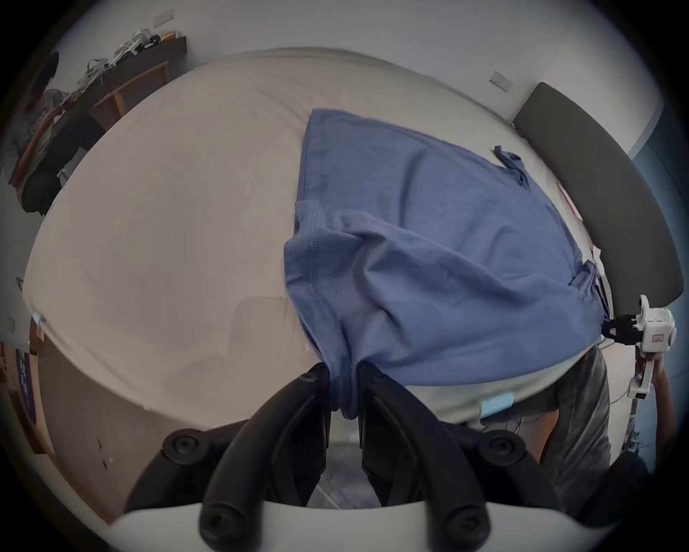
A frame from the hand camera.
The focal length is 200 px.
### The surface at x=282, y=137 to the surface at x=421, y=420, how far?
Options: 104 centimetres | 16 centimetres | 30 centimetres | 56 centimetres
30 centimetres

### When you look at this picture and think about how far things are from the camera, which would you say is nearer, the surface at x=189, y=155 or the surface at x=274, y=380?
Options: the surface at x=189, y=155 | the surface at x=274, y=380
the surface at x=274, y=380

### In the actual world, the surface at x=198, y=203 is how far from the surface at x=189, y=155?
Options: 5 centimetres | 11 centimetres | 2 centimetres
11 centimetres

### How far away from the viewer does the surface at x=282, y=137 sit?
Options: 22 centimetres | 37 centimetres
22 centimetres

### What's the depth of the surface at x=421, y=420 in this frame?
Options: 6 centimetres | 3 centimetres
6 centimetres

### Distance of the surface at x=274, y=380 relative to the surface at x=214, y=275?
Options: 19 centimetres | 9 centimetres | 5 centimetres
9 centimetres

